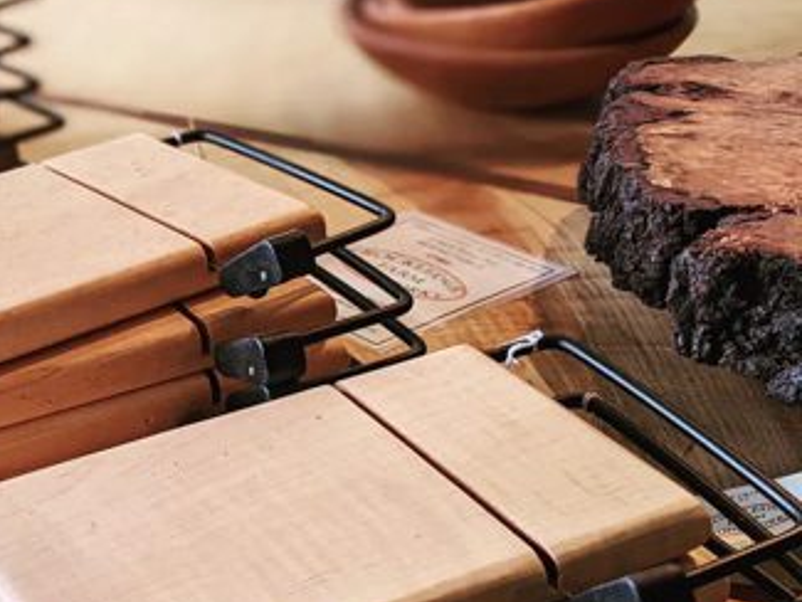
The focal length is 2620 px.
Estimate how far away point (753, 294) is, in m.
0.900
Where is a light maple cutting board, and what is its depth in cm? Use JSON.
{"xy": [297, 548], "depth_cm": 79.8}
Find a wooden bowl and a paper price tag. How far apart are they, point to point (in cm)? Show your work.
Wooden bowl: at (556, 11), depth ≈ 117.6 cm
Paper price tag: at (445, 272), depth ≈ 105.7 cm
Offset across the image ≈ 13.6 cm
Depth offset = 117.6 - 105.7 = 11.9 cm
Distance = √(offset across the image² + depth offset²) = √(13.6² + 11.9²) = 18.1 cm
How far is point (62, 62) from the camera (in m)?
1.356
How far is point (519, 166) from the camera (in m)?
1.170
